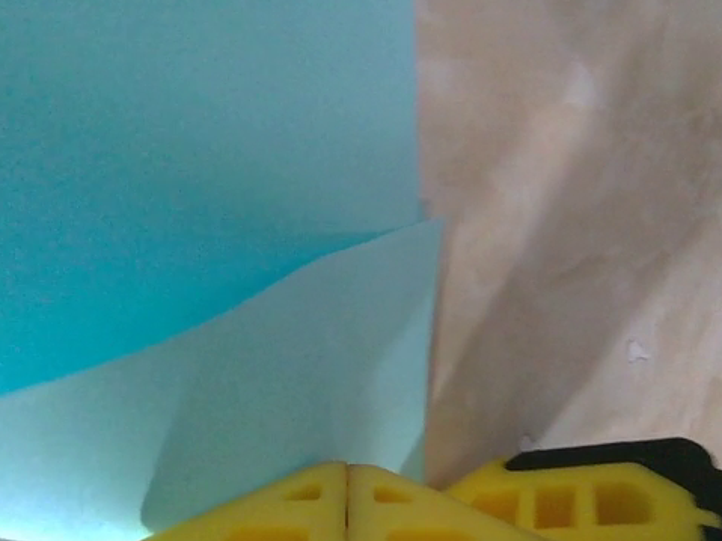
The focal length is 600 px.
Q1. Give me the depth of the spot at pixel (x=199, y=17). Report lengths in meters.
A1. approximately 0.075 m

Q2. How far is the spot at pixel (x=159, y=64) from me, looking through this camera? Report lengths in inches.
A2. approximately 2.9 in

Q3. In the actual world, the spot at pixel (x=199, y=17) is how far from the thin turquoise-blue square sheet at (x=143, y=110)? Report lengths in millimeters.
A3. approximately 14 mm

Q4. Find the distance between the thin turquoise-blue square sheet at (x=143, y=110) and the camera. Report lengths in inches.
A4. approximately 2.9 in

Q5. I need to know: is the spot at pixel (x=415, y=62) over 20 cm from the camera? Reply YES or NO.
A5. NO

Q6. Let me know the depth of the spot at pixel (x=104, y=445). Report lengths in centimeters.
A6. approximately 6.8 cm

